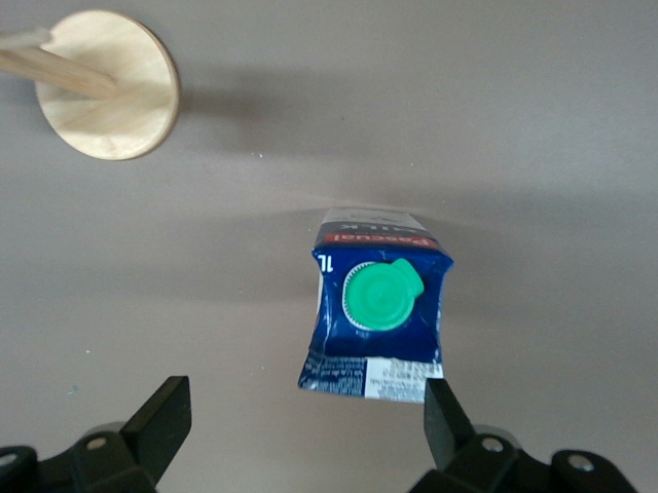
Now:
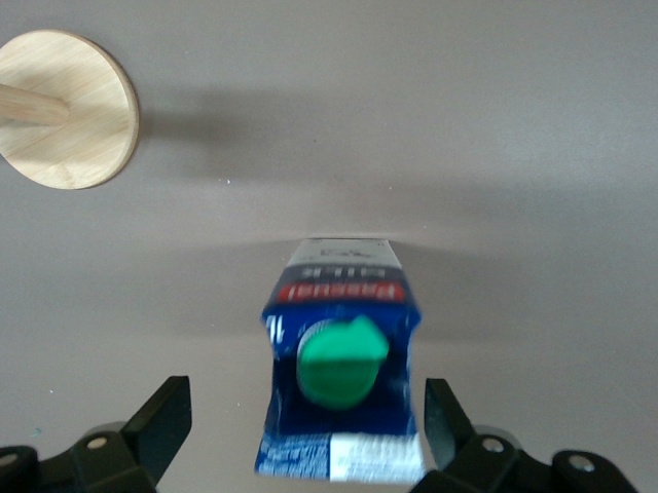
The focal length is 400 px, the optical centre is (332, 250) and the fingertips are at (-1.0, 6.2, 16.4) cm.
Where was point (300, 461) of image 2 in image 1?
[339, 380]
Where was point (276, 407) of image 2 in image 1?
[323, 331]
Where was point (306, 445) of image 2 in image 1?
[346, 366]
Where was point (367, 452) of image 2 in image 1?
[398, 375]
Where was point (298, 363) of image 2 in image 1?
[344, 294]
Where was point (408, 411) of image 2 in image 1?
[436, 344]
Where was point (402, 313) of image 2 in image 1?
[436, 259]
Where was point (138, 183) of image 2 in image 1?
[176, 155]
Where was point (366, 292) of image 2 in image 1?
[403, 240]
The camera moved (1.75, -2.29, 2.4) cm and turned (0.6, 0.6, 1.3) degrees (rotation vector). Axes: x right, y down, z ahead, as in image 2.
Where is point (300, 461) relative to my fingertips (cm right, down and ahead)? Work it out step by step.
Match in image 1: (339, 380)
Lens distortion: small
Without the rotation = (339, 380) rotated by (-0.6, -0.6, -1.3) degrees = (338, 384)
Shift in y = 384 − 461 = -77 px
Pixels from centre = 384 − 250 = 134 px
Depth = (focal length × move down − pixels from centre × move ahead) / shift = (400 × (-2.29) − 134 × 2.4) / (-77) = (-916 − 321.6) / (-77) = -1237.6 / (-77) = 16.1 cm
Right of the camera = (x − centre x) × depth / focal length = (300 − 332) × 16.1 / 400 = -1.3 cm
Down from the camera = (y − centre y) × depth / focal length = (461 − 250) × 16.1 / 400 = 8.5 cm
From the fingertips = (right, down, depth) − fingertips = (-1.3, 8.5, 16.1) − (-1.0, 6.2, 16.4) = (-0.3, 2.3, -0.3) cm
Between the fingers? no
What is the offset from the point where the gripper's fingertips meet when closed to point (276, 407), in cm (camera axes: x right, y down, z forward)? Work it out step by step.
Match in image 1: (323, 331)
Lens distortion: small
Without the rotation = (323, 331) rotated by (-0.6, -0.6, -1.3) degrees = (321, 336)
Shift in y = 336 − 407 = -71 px
Pixels from centre = 336 − 250 = 86 px
Depth = (focal length × move down − pixels from centre × move ahead) / shift = (400 × (-2.29) − 86 × 2.4) / (-71) = (-916 − 206.4) / (-71) = -1122.4 / (-71) = 15.8 cm
Right of the camera = (x − centre x) × depth / focal length = (276 − 332) × 15.8 / 400 = -2.2 cm
Down from the camera = (y − centre y) × depth / focal length = (407 − 250) × 15.8 / 400 = 6.2 cm
From the fingertips = (right, down, depth) − fingertips = (-2.2, 6.2, 15.8) − (-1.0, 6.2, 16.4) = (-1.2, 0.0, -0.6) cm
Between the fingers? yes
